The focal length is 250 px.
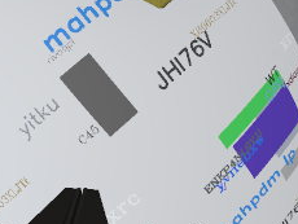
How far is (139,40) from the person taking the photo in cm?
11.8

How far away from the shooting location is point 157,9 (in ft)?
0.39

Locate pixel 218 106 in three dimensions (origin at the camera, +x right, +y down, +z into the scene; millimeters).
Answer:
(39, -3, 134)

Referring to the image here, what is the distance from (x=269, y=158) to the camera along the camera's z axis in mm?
150

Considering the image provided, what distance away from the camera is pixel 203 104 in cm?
13.1

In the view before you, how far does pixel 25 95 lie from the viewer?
10.5cm

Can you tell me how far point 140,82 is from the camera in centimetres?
12.0

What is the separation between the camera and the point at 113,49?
115 millimetres

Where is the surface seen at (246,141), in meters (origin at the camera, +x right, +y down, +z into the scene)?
(0.060, 0.019, 0.142)

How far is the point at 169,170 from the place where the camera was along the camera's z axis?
12.8 centimetres

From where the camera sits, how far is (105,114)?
0.12m
